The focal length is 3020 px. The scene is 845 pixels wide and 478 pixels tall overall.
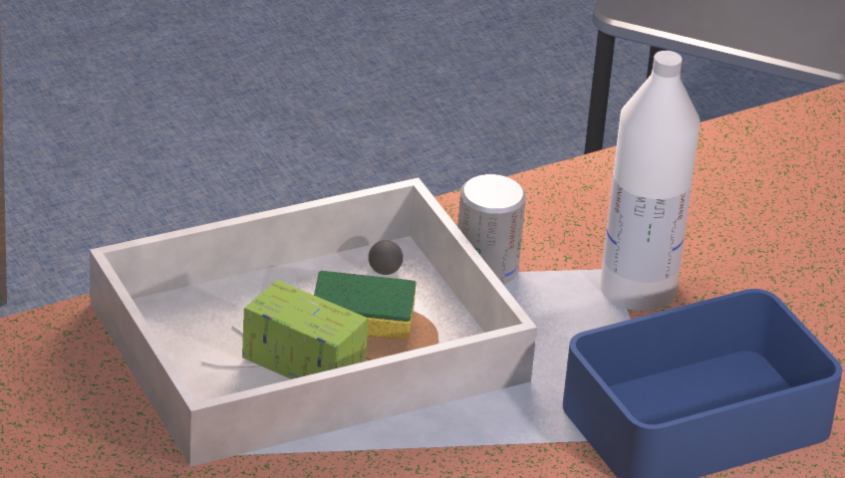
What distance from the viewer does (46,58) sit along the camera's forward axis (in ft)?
17.34

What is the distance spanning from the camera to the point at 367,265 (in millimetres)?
3450

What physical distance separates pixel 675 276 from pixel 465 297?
0.785 feet

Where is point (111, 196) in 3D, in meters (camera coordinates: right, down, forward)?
(-0.511, -0.070, 4.960)

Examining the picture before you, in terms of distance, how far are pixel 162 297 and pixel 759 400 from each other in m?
0.69

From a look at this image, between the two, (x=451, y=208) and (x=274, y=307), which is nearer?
(x=274, y=307)

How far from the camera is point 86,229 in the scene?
488.2cm

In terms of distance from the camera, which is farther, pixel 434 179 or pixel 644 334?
pixel 434 179

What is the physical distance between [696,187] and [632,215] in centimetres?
29.6

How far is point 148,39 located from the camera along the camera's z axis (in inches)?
210.89

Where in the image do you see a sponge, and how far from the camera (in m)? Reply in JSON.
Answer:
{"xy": [372, 300], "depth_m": 3.338}

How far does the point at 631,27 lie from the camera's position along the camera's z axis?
462.0 cm

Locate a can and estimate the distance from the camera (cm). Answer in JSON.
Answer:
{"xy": [494, 221], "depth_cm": 337.7}

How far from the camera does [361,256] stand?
346.4cm

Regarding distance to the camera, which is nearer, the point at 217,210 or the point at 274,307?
the point at 274,307

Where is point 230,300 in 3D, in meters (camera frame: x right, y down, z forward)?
(-0.215, 0.069, 3.381)

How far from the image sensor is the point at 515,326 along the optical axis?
325.6cm

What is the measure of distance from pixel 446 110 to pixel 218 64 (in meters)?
0.41

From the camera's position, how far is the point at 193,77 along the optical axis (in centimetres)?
526.6
